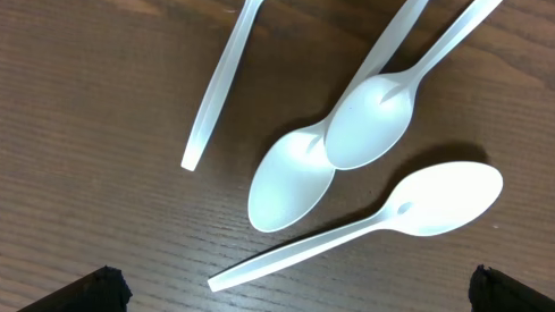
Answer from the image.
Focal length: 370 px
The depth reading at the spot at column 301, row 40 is 20.6 centimeters.
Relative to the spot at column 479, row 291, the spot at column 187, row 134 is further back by 12.0 centimeters.
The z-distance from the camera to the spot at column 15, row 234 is 21.2 centimeters.
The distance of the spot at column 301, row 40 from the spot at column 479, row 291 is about 15.8 centimeters.
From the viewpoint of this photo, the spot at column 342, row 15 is 20.6 centimeters away.
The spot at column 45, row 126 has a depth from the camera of 21.1 centimeters.
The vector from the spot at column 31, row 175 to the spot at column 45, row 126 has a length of 2.9 centimeters.
